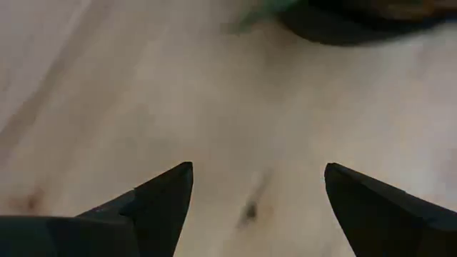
Give me the fingertip distance to the black-potted green succulent at x=340, y=22. Measure in millimeters. Roughly is fine. Digits only.
100
